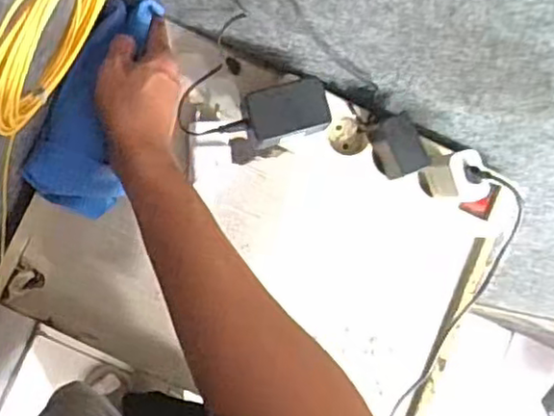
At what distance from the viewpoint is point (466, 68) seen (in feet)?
1.627

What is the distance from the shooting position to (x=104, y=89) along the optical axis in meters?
0.508

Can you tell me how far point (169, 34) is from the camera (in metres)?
0.594

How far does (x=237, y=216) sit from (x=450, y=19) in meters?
0.262

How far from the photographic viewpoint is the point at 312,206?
637mm

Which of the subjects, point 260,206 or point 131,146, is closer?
point 131,146

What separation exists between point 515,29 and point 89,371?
46.94 inches

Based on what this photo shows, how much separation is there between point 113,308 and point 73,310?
0.035 metres

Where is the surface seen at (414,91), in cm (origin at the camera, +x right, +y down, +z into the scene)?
(10.8, -9.4, 56.5)

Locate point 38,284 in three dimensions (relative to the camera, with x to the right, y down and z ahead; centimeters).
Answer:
(-20.8, 6.7, 56.8)

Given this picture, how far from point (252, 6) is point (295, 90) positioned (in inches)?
3.01

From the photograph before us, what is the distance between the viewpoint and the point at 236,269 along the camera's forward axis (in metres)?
0.458

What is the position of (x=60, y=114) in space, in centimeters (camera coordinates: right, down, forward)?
(-17.7, -7.7, 53.2)

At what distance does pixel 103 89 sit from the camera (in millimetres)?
509

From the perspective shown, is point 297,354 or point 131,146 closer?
point 297,354

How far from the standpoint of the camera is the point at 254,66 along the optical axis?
0.620 m

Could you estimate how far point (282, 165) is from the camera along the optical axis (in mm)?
628

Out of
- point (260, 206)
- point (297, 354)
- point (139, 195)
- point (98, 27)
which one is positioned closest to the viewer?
point (297, 354)

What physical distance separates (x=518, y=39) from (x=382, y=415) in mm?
336

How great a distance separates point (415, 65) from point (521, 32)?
4.07 inches

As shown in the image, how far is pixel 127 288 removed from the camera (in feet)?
1.940

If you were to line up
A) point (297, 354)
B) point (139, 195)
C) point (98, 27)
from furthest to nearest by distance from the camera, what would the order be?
point (98, 27) → point (139, 195) → point (297, 354)
